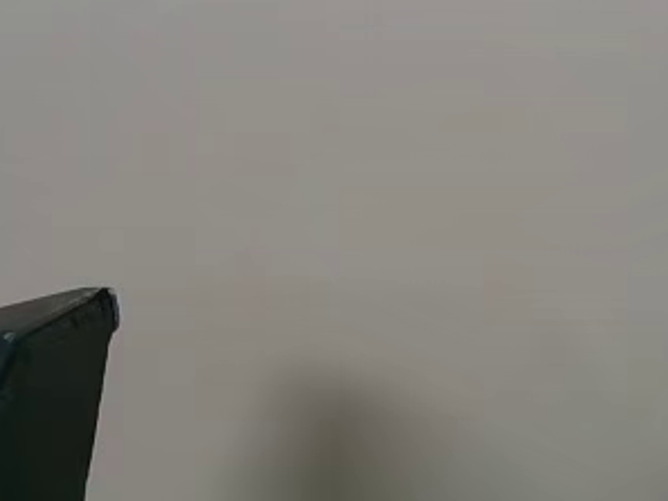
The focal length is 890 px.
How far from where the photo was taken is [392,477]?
0.371ft

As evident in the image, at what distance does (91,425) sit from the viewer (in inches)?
3.62

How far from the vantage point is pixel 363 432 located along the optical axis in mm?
118

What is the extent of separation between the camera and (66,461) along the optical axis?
84 mm

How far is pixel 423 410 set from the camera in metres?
0.118

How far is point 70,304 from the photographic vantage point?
0.287ft
